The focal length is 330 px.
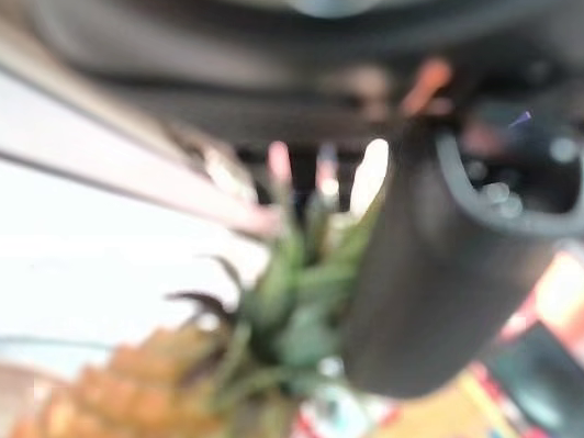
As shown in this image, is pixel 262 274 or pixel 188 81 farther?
pixel 262 274

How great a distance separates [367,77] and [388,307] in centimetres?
4.2

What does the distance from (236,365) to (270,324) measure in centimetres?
1.9

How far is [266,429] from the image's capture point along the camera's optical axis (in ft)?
0.342

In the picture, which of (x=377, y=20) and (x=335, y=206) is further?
(x=335, y=206)

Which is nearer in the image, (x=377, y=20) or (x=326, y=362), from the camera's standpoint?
(x=377, y=20)

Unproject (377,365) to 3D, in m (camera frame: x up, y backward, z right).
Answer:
(-0.034, -0.074, 0.020)

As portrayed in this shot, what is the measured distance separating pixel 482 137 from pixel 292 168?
59mm

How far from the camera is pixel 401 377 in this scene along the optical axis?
0.237 feet

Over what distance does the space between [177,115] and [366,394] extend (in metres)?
0.080

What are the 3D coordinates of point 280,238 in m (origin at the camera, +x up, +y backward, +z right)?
(-0.006, -0.103, -0.003)

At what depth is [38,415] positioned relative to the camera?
0.110 metres

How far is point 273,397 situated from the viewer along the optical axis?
0.353 ft

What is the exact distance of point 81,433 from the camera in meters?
0.103

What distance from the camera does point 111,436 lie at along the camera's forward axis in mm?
100

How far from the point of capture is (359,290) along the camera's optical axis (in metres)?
0.075

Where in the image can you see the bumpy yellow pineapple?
(108, 428)

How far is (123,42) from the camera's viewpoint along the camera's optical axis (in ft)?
0.172
